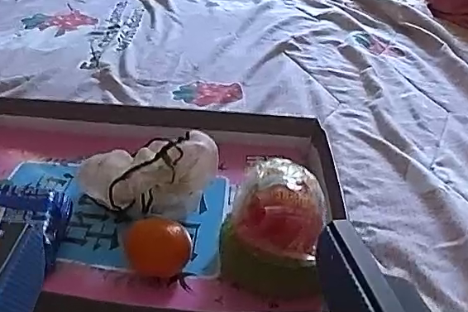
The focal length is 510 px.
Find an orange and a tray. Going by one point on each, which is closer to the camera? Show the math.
Orange: pixel (158, 245), depth: about 27.1 cm
Tray: pixel (89, 301), depth: about 22.3 cm
Compare the depths: 22.3 < 27.1
Answer: tray
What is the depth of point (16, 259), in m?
0.100
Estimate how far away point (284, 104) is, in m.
0.506
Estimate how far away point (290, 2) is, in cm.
82.0
